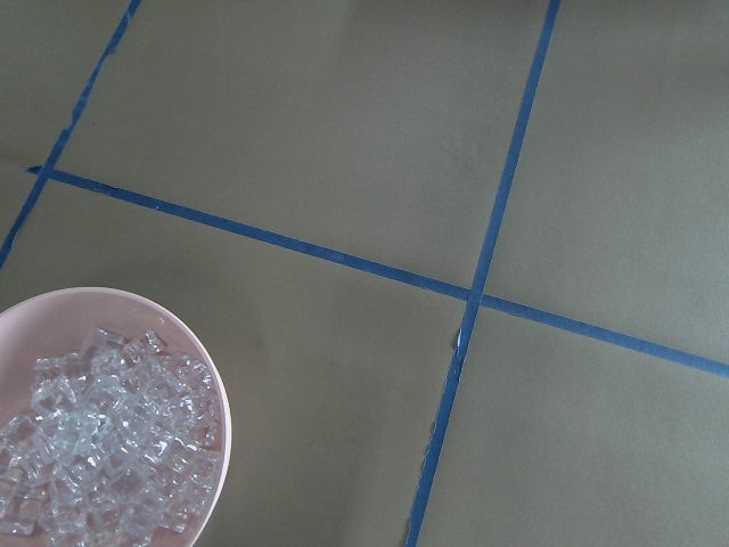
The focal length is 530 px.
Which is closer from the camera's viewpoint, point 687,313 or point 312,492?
point 312,492

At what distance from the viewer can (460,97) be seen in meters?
0.492

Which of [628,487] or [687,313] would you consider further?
[687,313]

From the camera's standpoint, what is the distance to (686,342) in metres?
0.426

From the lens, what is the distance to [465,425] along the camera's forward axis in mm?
413

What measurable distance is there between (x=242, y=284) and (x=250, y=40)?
9.71 inches

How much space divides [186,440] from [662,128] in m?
0.482

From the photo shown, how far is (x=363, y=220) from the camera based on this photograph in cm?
46.1

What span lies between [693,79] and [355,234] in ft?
1.147

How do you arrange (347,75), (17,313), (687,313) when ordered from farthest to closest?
1. (347,75)
2. (687,313)
3. (17,313)

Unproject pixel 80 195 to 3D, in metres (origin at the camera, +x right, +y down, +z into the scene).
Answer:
(-0.258, -0.069, 0.475)

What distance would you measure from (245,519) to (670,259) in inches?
15.88

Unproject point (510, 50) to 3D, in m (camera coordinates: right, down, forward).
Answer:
(0.139, -0.212, 0.505)

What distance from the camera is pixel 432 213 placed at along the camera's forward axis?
1.514 ft

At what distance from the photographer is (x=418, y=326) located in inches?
17.13

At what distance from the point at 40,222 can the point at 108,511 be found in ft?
0.851

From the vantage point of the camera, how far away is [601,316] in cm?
43.3

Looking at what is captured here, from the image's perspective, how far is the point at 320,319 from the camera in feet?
1.439

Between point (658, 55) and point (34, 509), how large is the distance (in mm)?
644

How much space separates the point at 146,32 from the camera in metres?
0.522

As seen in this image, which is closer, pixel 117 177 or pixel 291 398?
pixel 291 398

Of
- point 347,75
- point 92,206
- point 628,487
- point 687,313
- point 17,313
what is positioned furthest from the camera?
point 347,75

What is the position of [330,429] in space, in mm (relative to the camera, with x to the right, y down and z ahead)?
(-28, 124, 414)
